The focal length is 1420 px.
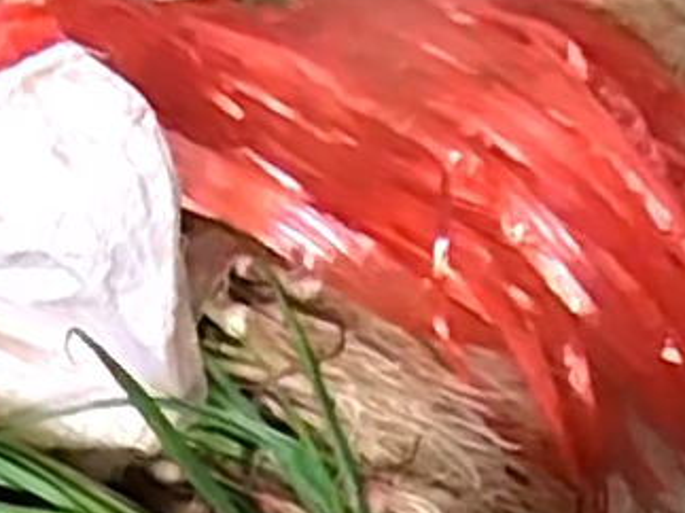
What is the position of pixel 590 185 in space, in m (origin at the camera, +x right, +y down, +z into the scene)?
(0.126, -0.036, 0.728)

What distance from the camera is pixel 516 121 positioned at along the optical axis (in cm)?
72.3

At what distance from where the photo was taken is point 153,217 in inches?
18.19

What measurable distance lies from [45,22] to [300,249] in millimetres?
205

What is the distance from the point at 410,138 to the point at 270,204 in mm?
119

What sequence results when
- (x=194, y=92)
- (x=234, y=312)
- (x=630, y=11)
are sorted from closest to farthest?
(x=234, y=312) → (x=194, y=92) → (x=630, y=11)

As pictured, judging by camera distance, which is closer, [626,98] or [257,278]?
[257,278]

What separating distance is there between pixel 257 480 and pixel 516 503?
129 millimetres

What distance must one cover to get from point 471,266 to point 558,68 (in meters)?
0.146

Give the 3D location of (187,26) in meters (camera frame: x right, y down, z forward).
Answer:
(-0.080, -0.119, 0.731)

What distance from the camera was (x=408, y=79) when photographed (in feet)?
2.391

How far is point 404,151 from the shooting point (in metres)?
0.716

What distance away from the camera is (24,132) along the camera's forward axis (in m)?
0.448

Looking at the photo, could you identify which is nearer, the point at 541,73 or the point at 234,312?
the point at 234,312

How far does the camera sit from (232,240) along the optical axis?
2.073ft

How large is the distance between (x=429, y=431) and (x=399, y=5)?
0.858 feet

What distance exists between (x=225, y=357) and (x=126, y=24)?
0.677ft

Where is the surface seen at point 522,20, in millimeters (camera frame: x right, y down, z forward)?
(95, -124, 752)

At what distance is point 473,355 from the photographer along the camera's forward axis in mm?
683

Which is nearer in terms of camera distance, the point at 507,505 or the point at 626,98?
the point at 507,505

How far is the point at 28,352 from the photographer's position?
1.918 feet

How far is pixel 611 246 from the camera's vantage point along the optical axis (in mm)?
716

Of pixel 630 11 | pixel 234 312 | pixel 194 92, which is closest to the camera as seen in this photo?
pixel 234 312
